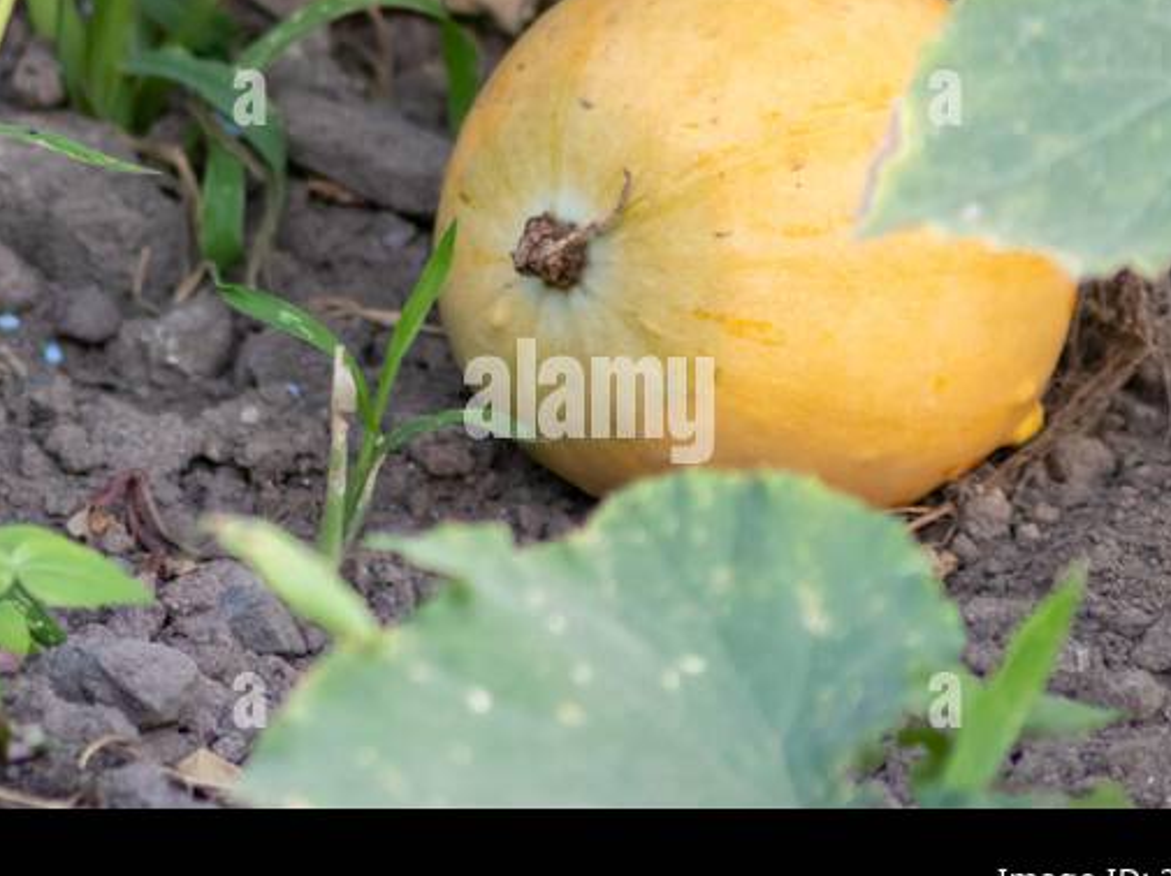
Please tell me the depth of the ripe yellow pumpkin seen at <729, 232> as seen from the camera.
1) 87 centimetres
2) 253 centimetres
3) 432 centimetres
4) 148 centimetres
4
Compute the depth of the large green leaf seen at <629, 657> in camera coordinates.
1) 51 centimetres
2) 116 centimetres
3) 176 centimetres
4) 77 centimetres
2
